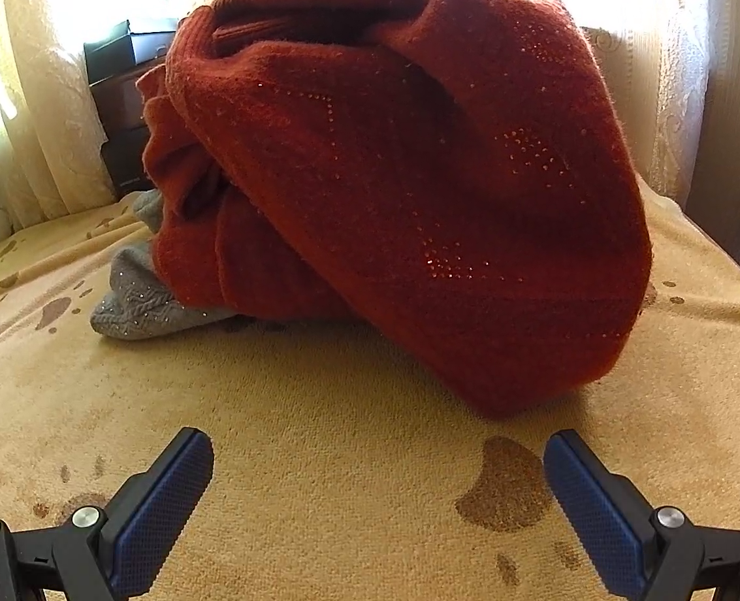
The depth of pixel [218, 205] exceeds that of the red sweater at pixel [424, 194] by 1.9 in.
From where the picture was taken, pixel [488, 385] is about 6.1 in away.
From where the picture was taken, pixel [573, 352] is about 5.4 in away.
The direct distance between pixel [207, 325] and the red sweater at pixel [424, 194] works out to 6.4 in.
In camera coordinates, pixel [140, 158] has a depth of 16.5 in.
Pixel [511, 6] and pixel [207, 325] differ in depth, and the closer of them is pixel [511, 6].
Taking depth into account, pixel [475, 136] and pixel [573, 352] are 3.4 in apart.
